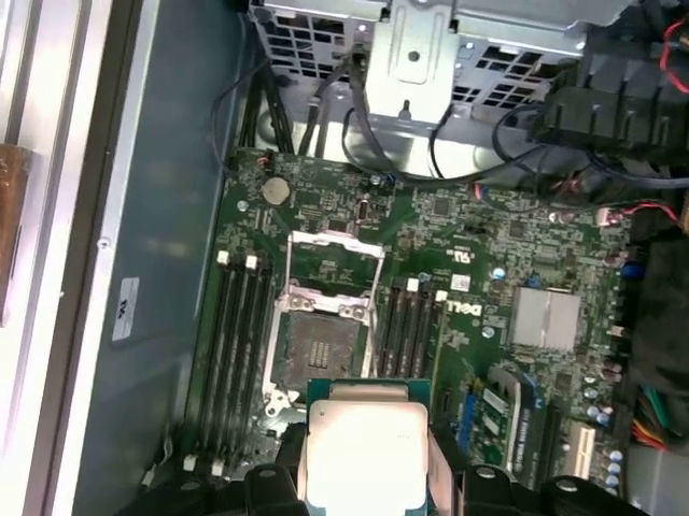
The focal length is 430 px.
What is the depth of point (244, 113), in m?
0.335
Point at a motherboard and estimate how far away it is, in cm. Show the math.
Position in the image: (348, 273)
Opposite edges: (202, 307), (614, 364)
Span in pixels = √((614 - 202)² + (364 - 307)²) = 416 px
Real span ≈ 30.9 cm
Distance from the camera = focal length × real span / span in pixels = 430 × 30.9 / 416 = 31.9 cm
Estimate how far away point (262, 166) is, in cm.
31.9
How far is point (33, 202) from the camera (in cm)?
34.1
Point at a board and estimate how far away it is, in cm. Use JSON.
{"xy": [448, 242], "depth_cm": 31.8}
